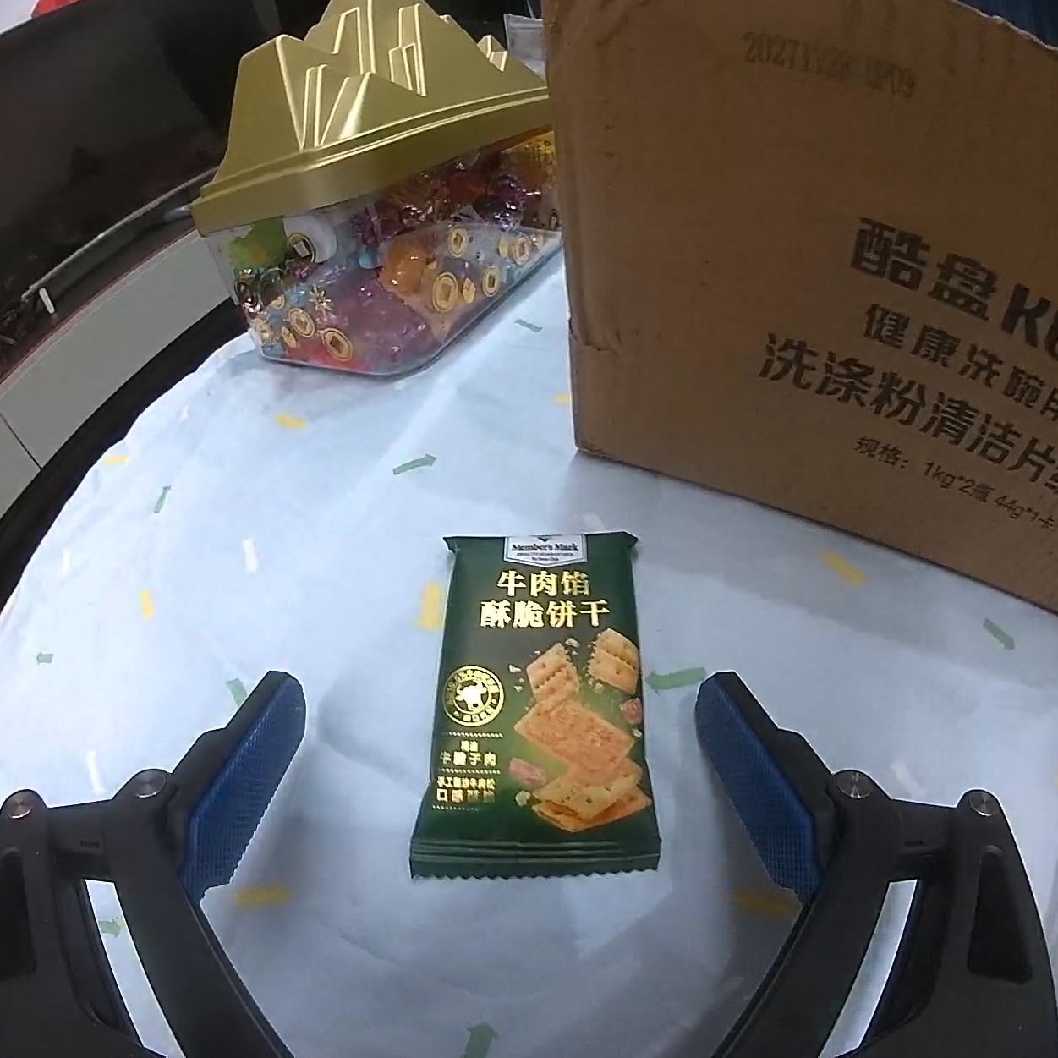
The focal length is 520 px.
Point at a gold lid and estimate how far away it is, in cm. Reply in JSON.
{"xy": [391, 97], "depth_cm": 14.7}
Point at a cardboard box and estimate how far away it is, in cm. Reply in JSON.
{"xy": [875, 254], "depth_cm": 7.3}
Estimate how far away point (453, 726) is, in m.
0.109
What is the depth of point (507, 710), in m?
0.109
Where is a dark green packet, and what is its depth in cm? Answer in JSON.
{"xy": [537, 777], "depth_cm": 10.0}
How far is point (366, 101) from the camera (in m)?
0.140
